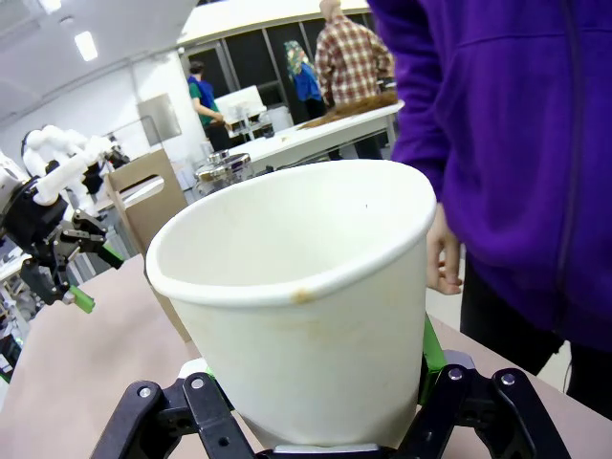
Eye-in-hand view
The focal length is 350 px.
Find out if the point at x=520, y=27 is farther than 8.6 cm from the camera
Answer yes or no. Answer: Yes.
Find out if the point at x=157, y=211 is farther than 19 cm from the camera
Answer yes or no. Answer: Yes.
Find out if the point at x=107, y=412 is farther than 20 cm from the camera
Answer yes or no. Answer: Yes.
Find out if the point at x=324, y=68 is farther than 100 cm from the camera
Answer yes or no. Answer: Yes.
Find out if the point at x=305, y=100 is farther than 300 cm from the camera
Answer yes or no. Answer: Yes.
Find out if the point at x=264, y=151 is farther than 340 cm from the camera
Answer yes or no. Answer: No.
